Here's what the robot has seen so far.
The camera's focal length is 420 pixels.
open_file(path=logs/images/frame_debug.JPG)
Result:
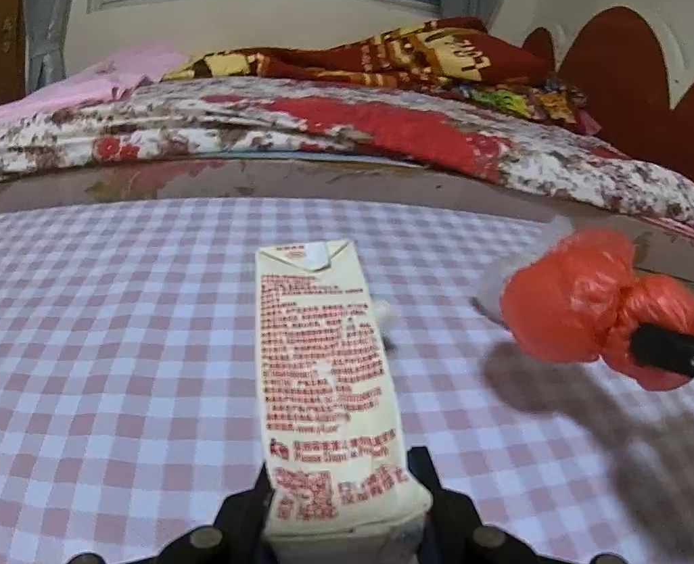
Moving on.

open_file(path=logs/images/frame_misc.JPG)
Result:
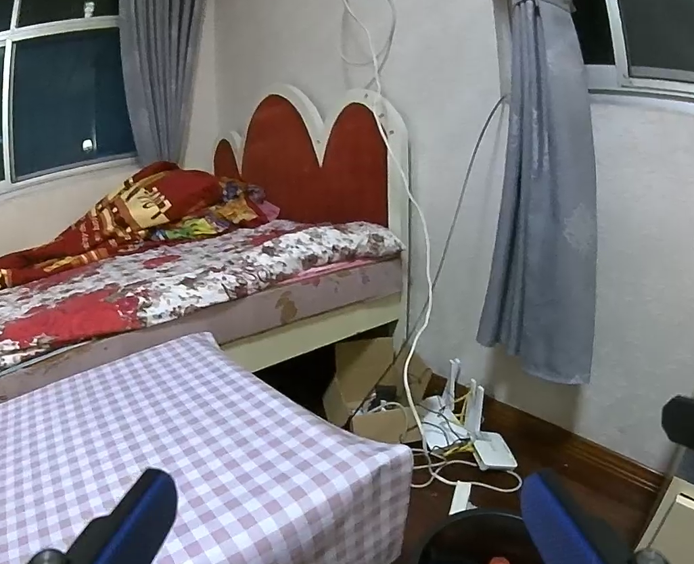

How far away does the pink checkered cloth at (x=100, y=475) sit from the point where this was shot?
Roughly 15.0 inches.
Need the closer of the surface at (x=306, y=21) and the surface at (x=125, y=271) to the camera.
The surface at (x=125, y=271).
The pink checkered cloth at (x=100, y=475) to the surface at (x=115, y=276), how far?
Roughly 30.6 inches.
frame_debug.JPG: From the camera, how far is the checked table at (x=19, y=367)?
Roughly 7.7 inches.
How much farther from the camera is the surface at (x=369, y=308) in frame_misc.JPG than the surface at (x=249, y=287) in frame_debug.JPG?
36.6 inches.
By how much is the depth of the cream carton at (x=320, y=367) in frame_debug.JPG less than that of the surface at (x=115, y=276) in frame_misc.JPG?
36.4 inches.
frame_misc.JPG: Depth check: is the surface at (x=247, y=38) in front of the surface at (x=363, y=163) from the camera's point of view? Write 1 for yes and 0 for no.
0
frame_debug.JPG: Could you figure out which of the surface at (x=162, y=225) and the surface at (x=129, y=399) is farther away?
The surface at (x=162, y=225).
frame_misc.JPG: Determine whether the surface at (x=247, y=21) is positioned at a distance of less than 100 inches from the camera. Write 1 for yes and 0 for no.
1
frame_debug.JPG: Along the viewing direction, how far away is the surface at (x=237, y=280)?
Roughly 12.0 inches.
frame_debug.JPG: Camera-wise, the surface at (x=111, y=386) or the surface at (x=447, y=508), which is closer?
The surface at (x=447, y=508).
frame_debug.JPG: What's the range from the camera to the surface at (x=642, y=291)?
Roughly 6.3 inches.
